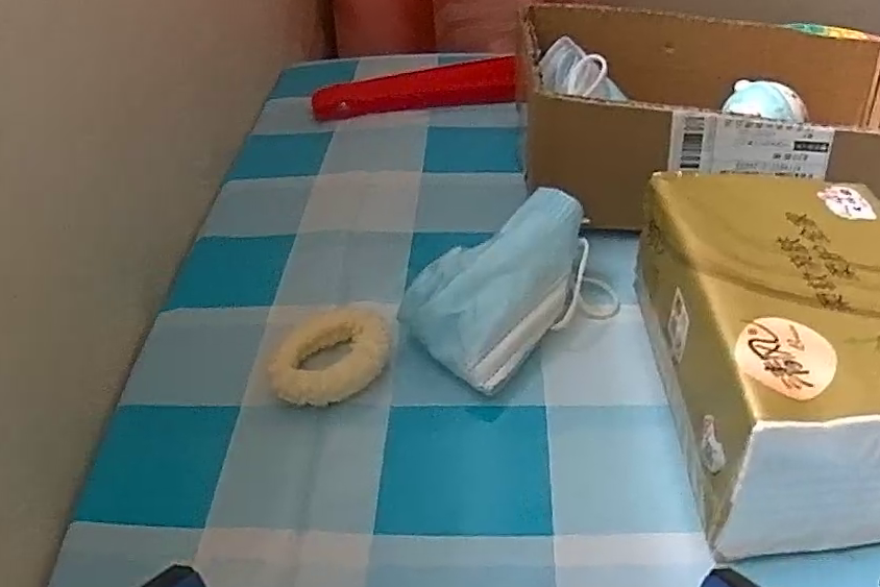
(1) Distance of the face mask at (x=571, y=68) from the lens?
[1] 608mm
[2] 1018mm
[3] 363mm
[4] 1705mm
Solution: 3
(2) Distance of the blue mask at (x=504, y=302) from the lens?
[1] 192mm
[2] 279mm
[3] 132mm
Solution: 2
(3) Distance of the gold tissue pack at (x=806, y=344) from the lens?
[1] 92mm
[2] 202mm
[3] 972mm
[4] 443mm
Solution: 2
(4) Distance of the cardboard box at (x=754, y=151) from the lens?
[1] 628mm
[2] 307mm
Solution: 2
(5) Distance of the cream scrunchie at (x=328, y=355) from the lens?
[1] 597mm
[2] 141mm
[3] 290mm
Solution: 3
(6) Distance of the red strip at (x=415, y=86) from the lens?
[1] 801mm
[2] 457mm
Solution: 2
